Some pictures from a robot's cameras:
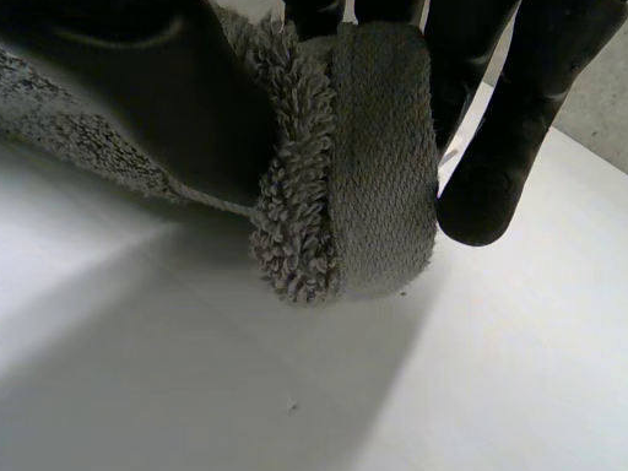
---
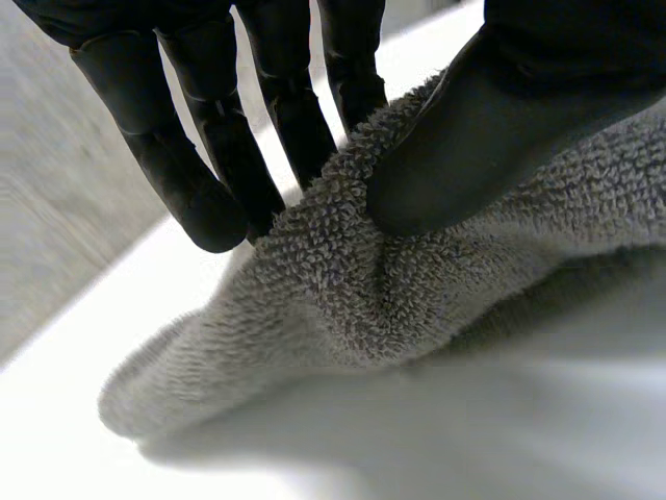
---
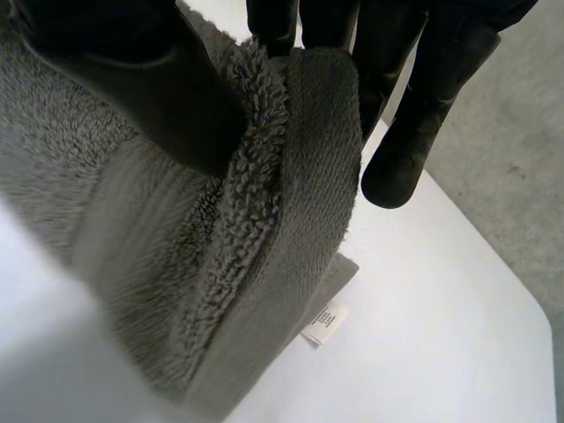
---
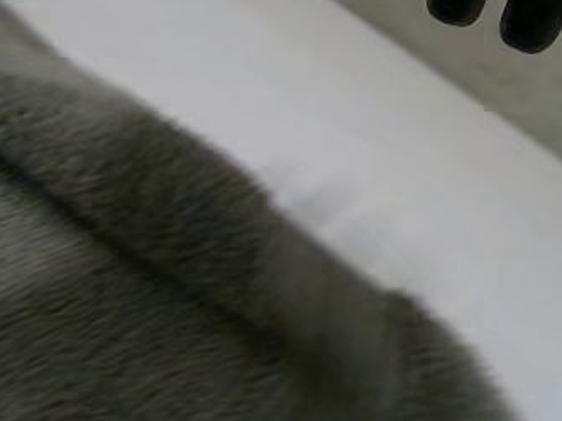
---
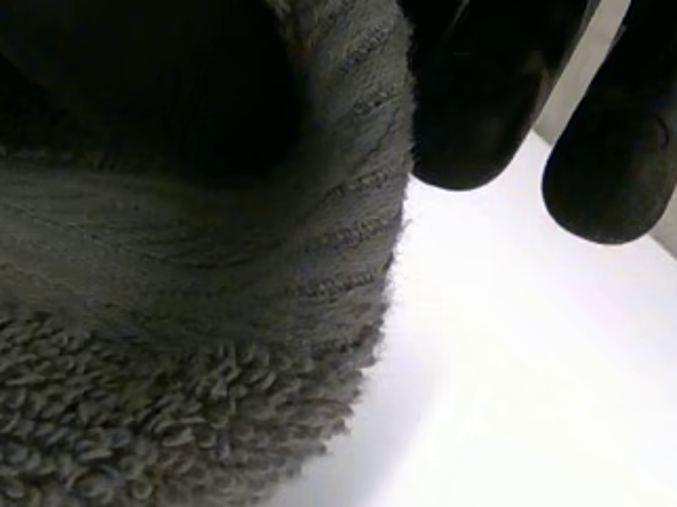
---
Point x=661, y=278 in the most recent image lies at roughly 55 centimeters from the camera.
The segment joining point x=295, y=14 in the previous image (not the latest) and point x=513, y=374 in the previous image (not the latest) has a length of 35 centimeters.
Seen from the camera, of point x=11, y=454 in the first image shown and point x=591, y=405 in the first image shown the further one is point x=591, y=405 in the first image shown.
